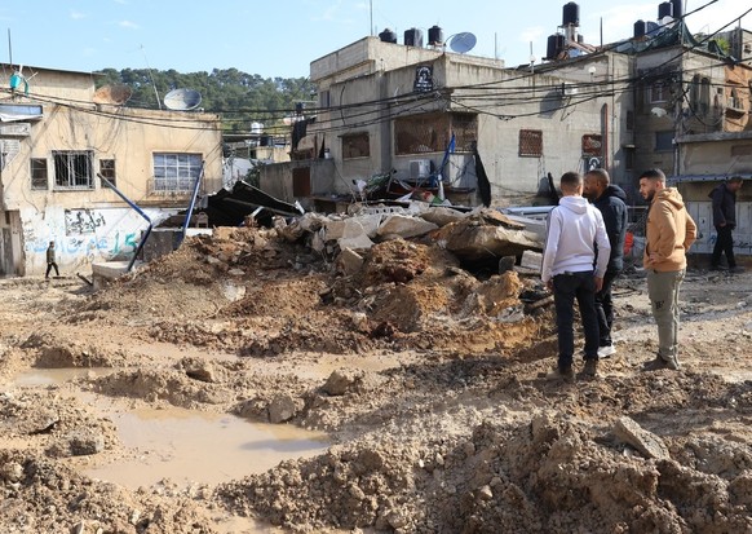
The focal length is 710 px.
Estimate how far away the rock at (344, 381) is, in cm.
629.7
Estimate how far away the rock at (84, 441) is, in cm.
523.4
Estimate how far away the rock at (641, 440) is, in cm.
381.5
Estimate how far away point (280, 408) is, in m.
5.980
